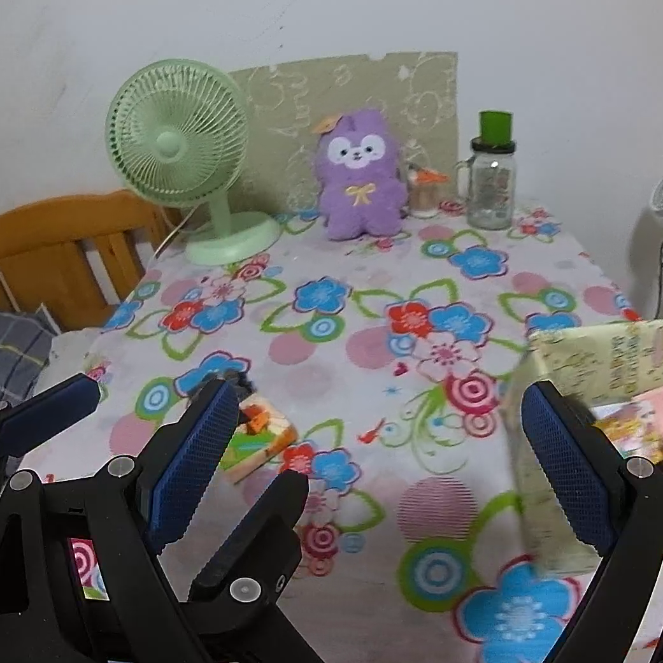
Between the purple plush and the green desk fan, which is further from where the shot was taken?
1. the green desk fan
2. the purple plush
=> 2
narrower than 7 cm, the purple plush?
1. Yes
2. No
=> 2
